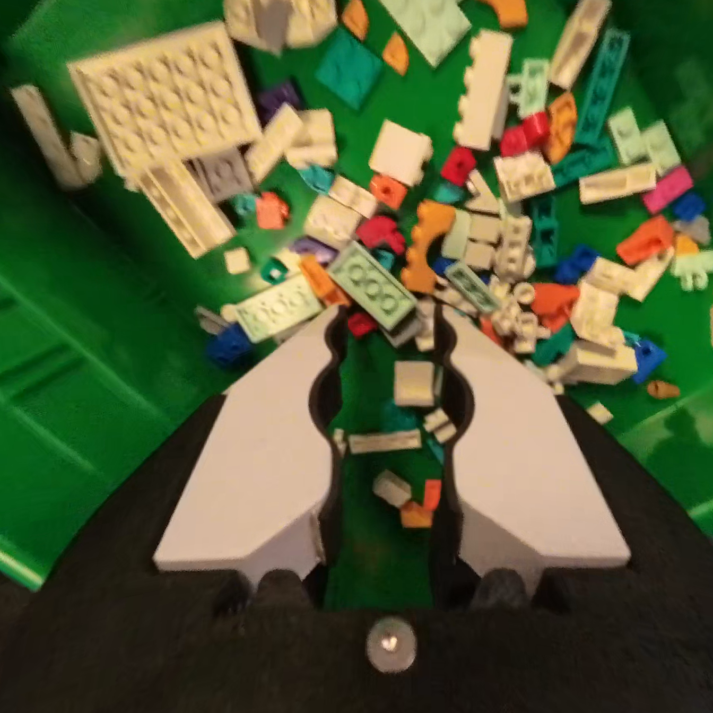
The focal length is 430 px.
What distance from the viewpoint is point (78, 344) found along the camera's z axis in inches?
5.40

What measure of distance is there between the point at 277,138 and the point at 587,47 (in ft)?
0.334

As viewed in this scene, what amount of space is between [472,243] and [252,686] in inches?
5.52

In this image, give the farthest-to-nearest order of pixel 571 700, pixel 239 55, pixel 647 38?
pixel 239 55 → pixel 647 38 → pixel 571 700

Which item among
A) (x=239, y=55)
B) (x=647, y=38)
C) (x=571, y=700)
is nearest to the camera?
(x=571, y=700)

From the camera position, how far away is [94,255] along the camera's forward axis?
160mm

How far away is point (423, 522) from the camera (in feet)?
0.675

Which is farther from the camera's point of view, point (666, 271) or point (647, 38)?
point (666, 271)

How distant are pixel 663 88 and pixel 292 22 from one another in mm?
118

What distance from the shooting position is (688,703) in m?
0.043

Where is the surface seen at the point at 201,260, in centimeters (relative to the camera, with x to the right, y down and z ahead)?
(-5.8, -3.7, 17.2)

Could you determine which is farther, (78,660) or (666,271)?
(666,271)

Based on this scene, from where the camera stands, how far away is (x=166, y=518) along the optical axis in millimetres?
72

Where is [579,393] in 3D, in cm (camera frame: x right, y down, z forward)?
(10.0, 1.6, 18.2)

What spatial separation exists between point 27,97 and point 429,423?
0.596 feet

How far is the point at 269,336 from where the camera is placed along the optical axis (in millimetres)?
176

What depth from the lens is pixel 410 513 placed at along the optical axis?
20.5cm

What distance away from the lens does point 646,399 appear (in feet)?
0.587

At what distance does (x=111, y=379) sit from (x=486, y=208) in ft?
0.442

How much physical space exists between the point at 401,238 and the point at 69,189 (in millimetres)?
120

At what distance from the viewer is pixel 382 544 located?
0.198 metres

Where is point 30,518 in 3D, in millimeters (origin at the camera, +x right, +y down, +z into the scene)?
(-73, 37, 105)
